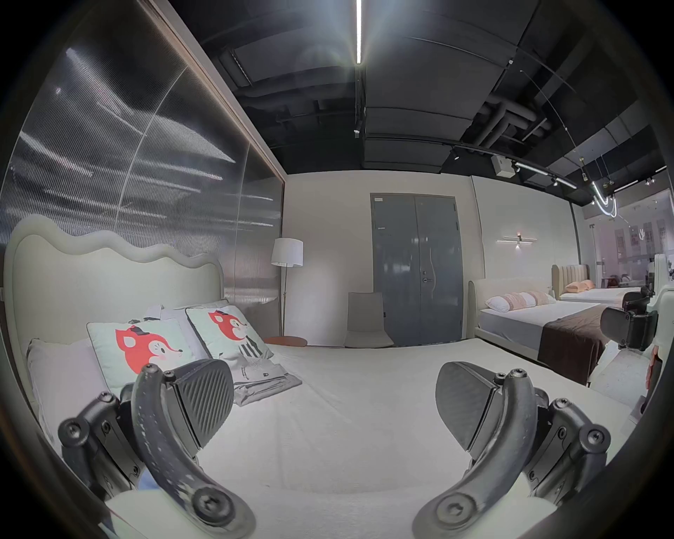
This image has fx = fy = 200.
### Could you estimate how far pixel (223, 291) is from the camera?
Around 139.8 centimeters.

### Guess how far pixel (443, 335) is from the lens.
About 269.7 centimeters from the camera.

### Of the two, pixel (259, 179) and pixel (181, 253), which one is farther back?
Pixel (259, 179), I'd say.

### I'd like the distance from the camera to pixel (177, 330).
It's roughly 59.5 centimeters from the lens.

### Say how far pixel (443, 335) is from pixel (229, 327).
Best guess: 291.7 centimeters.

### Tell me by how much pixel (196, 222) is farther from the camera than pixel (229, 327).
That's about 27.6 centimeters.

